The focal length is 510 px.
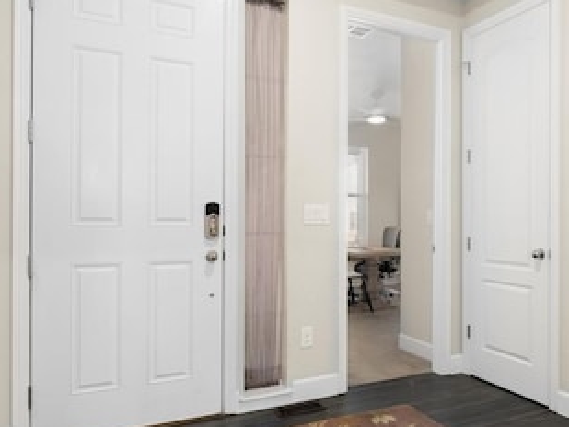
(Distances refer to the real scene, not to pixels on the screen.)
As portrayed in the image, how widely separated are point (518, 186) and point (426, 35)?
1.34 m

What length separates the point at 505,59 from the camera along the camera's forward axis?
337cm

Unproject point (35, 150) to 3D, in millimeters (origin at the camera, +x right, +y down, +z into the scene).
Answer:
(-1221, -321, 2805)

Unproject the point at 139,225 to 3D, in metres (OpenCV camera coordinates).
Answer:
(-0.77, 0.07, 2.96)

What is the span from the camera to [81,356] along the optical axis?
2.86 meters

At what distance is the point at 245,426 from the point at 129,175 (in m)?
1.54

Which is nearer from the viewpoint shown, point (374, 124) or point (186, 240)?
point (186, 240)

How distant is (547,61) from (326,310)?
7.02ft

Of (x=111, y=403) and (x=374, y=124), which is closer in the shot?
(x=111, y=403)

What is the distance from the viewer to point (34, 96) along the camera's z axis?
2801 millimetres

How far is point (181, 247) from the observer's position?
120 inches

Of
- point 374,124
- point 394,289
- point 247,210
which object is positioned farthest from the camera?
point 374,124

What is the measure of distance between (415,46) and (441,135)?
100 cm

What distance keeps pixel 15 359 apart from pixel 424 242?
2.87 meters

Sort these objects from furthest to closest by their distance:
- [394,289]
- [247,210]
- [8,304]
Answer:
[394,289] > [247,210] > [8,304]

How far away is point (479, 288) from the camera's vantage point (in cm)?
362

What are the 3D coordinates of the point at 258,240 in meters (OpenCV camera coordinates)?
(-0.14, 0.17, 3.28)

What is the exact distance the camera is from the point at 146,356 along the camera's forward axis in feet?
9.74

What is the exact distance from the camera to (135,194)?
9.70 ft

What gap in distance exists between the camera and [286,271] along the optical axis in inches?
130

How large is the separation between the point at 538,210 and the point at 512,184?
0.99 ft

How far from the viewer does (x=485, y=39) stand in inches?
140

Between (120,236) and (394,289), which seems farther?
(394,289)
